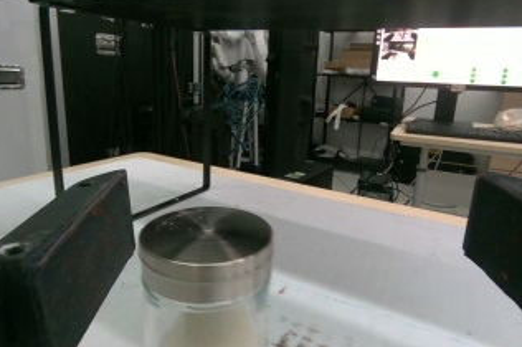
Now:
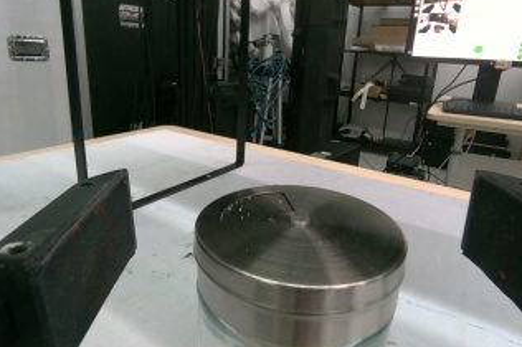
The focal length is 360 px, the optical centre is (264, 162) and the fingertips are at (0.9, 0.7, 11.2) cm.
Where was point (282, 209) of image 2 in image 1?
[197, 222]
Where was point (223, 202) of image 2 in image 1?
[161, 219]
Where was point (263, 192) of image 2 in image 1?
[187, 212]
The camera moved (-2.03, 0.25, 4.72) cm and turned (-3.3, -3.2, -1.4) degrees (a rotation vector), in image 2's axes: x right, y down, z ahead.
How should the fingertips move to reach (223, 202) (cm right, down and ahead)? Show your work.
Match in image 1: (161, 219)
Lens distortion: small
With the camera's turn undone = (161, 219) rotated by (3.3, 3.2, 1.4) degrees = (182, 195)
Disparity in x = 182 - 223 = -41 px
Pixels from centre = 182 - 264 = -82 px
Depth = (focal length * move right - pixels from centre * move ahead) / disparity = (360 * (-2.03) - (-82) * 4.72) / (-41) = (-730.8 - (-387.04)) / (-41) = -343.76 / (-41) = 8.4 cm
Right of the camera = (x - centre x) * depth / focal length = (223 - 264) * 8.4 / 360 = -1.0 cm
Down from the camera = (y - centre y) * depth / focal length = (202 - 162) * 8.4 / 360 = 0.9 cm
Offset = (right, down, depth) - fingertips = (-1.0, 0.9, 8.4) - (0.9, 0.7, 11.2) = (-1.9, 0.2, -2.8) cm
Between the fingers? maybe
